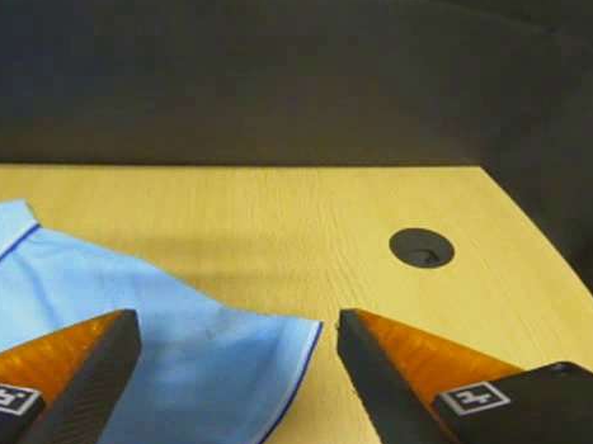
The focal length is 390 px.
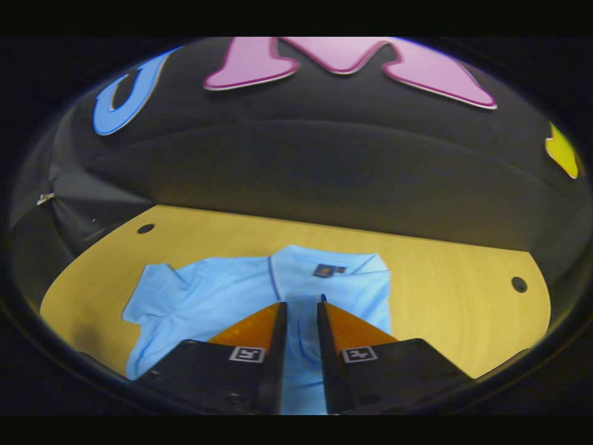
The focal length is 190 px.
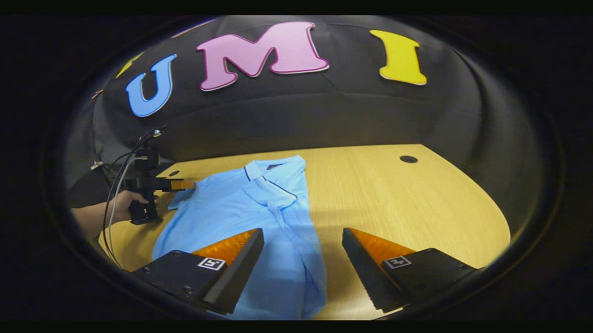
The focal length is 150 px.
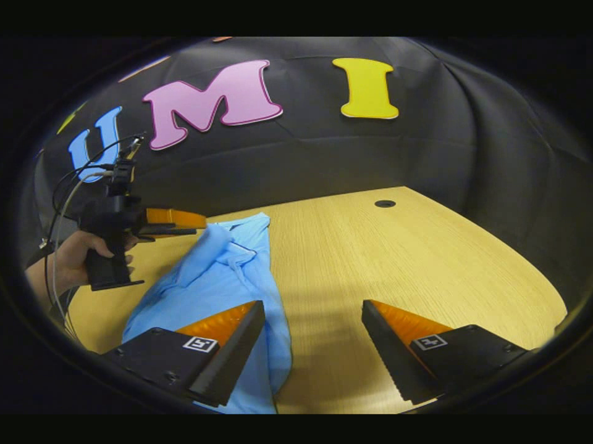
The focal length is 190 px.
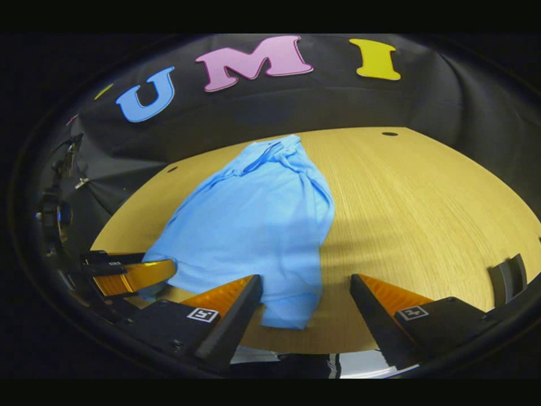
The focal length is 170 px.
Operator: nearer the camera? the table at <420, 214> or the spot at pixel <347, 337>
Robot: spot at pixel <347, 337>
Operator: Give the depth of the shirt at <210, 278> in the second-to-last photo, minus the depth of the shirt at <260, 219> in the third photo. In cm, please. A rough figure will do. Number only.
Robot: 5
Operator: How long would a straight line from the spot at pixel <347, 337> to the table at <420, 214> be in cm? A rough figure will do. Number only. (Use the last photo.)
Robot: 20
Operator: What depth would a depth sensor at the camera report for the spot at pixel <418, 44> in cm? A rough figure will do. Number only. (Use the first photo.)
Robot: 30
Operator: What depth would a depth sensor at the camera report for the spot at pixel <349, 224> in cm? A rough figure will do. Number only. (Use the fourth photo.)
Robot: 39
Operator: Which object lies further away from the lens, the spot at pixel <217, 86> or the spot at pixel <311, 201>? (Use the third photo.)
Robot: spot at pixel <217, 86>
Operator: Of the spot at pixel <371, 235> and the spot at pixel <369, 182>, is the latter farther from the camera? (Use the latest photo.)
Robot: yes
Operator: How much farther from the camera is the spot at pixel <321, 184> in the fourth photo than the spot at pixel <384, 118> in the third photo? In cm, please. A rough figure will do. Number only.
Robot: 15
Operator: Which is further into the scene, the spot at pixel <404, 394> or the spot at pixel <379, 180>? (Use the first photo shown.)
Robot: spot at pixel <379, 180>
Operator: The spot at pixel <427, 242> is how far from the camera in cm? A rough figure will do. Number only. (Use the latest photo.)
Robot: 13
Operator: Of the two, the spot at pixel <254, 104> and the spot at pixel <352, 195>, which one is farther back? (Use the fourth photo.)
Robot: spot at pixel <352, 195>
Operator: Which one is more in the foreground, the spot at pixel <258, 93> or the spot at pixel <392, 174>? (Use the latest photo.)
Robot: spot at pixel <392, 174>
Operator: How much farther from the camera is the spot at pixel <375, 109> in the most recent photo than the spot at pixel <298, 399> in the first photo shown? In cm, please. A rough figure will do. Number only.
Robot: 28
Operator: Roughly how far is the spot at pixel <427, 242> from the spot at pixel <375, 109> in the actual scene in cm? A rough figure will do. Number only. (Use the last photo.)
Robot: 64
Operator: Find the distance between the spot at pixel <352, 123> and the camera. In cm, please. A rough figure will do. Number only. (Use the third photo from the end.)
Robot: 46
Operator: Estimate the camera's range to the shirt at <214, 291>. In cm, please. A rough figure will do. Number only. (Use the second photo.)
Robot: 23
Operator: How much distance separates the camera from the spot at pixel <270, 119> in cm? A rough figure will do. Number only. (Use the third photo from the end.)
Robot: 46
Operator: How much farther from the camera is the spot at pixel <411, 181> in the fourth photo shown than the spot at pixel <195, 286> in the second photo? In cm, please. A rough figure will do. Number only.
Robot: 33
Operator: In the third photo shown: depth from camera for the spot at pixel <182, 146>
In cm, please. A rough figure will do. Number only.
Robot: 54
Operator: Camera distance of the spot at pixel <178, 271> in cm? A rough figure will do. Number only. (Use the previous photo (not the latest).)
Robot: 29
